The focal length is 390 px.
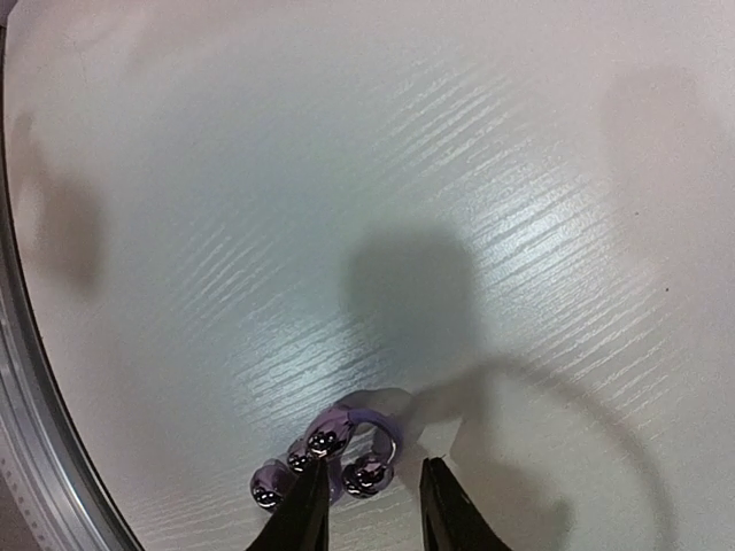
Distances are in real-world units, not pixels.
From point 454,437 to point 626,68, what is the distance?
12.4 cm

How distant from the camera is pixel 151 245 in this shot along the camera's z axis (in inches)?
5.35

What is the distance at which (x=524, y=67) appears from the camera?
10.0cm

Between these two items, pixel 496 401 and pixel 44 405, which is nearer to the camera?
pixel 496 401

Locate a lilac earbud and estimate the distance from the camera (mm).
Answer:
[329, 426], 103 mm

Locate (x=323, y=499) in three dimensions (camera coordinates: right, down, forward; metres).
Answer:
(-0.011, 0.055, 0.084)

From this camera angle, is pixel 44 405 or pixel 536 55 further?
pixel 44 405

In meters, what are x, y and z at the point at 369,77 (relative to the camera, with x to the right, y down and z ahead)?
(0.000, -0.062, 0.112)

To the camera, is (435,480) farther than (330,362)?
No

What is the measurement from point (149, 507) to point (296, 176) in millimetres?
163

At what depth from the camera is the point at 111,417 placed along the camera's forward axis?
14.5 cm

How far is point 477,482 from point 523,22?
143 mm

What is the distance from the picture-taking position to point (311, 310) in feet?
0.385

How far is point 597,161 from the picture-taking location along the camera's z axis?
95 mm

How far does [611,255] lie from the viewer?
9.4 centimetres

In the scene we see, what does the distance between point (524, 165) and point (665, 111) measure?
0.052 meters

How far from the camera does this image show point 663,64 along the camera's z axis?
0.285 feet

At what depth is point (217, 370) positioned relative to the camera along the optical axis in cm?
12.7
